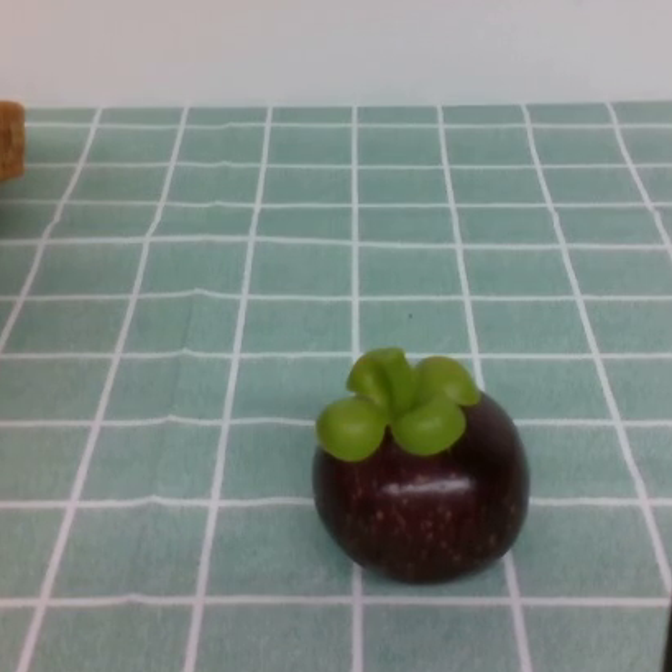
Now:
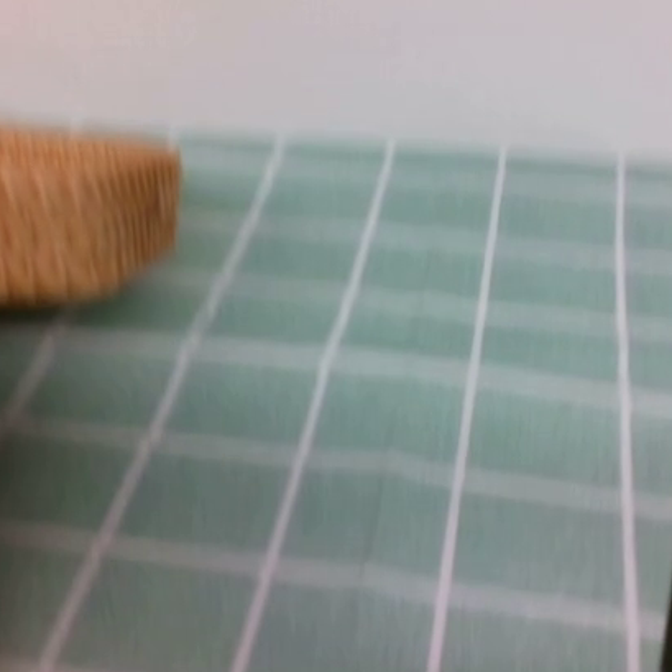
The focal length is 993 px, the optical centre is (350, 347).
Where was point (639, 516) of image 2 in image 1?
[363, 303]
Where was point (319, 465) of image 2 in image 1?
[147, 298]
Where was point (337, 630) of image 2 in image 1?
[166, 380]
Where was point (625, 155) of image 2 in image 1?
[360, 99]
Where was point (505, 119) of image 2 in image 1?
[269, 78]
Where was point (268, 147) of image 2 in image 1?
[92, 114]
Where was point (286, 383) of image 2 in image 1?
[119, 257]
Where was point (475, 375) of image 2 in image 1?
[254, 239]
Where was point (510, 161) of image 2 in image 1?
[277, 110]
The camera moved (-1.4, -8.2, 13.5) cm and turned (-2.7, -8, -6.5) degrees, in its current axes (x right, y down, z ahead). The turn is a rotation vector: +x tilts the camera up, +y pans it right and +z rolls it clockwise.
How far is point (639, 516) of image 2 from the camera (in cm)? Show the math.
Same point in image 1: (363, 303)
Lens distortion: small
Corrected for the turn = (363, 303) rotated by (2.7, 8, 6.5) degrees = (511, 265)
Shift in y = 265 - 516 = -251 px
Pixels from centre = 265 - 347 = -82 px
Depth = (focal length * move down - pixels from centre * move ahead) / shift = (993 * (-8.2) - (-82) * 13.5) / (-251) = (-8142.6 - (-1107)) / (-251) = -7035.6 / (-251) = 28.0 cm
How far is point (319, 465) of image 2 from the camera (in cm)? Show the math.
Same point in image 1: (147, 298)
Lens distortion: small
Corrected for the turn = (147, 298) rotated by (2.7, 8, 6.5) degrees = (297, 238)
Shift in y = 238 - 465 = -227 px
Pixels from centre = 238 - 347 = -109 px
Depth = (focal length * move down - pixels from centre * move ahead) / shift = (993 * (-8.2) - (-109) * 13.5) / (-227) = (-8142.6 - (-1471.5)) / (-227) = -6671.1 / (-227) = 29.4 cm
